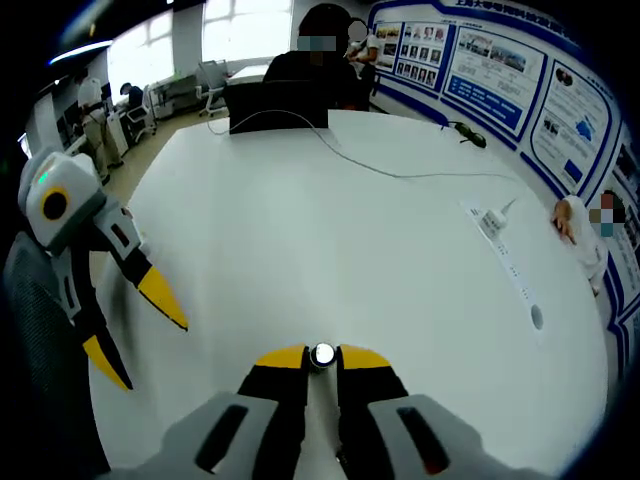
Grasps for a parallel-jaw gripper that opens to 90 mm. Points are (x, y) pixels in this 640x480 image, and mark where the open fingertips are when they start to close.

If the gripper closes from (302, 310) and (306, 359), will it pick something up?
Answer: No

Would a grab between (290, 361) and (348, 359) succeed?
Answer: Yes

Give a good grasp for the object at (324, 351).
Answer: [[293, 361], [345, 360]]

